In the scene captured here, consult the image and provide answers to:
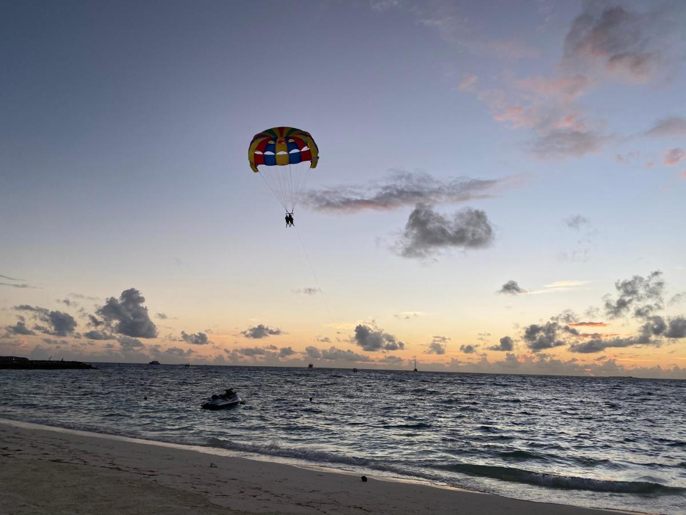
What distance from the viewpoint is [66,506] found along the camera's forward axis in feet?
29.6

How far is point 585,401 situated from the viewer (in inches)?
2511

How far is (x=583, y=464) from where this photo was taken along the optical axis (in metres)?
20.0

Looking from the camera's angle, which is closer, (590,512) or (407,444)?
(590,512)

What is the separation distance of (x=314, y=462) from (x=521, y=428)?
63.6 feet

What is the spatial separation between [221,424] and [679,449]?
92.3 ft

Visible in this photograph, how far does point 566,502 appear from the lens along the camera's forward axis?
44.8 feet

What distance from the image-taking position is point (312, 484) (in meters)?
13.5

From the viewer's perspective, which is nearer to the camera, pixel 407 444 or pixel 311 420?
pixel 407 444

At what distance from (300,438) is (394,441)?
209 inches

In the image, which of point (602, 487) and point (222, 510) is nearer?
point (222, 510)

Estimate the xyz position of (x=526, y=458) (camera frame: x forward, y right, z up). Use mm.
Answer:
(20812, 8875, -9676)

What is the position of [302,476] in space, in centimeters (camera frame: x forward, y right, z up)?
(1472, -138, -747)

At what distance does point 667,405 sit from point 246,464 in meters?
67.1

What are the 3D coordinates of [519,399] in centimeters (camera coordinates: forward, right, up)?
(6488, 2655, -2130)

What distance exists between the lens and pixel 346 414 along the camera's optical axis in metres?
37.5

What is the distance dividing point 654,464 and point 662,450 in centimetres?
515

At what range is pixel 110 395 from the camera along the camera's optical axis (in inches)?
1989

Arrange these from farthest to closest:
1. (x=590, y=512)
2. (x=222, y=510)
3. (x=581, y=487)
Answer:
(x=581, y=487)
(x=590, y=512)
(x=222, y=510)

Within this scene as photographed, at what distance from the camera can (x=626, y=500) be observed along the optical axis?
14320 mm

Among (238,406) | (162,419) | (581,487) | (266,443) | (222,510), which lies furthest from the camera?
(238,406)

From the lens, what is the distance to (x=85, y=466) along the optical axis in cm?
1342

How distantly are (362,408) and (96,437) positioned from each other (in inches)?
1027
